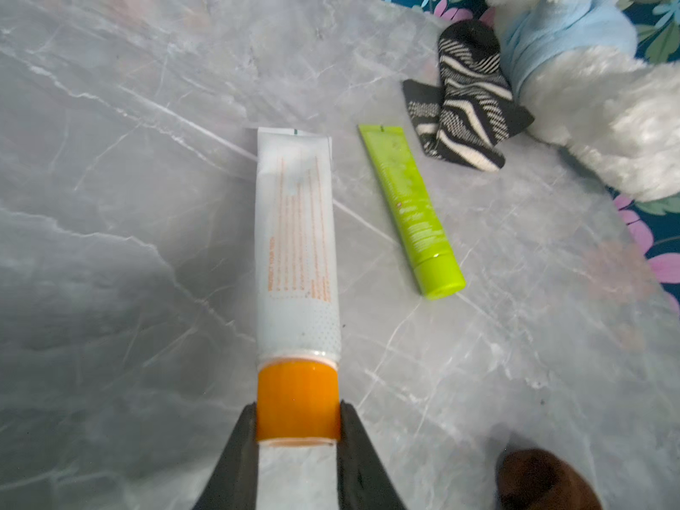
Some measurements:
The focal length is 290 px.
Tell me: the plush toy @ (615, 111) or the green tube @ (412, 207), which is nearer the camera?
green tube
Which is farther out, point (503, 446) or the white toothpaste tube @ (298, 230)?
point (503, 446)
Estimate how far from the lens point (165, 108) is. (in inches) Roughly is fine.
7
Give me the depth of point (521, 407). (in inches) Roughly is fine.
9
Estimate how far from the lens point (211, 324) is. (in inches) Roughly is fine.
6
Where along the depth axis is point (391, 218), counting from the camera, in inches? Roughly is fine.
9
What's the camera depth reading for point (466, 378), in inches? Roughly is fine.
9
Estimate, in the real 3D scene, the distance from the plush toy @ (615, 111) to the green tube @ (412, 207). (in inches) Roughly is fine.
7
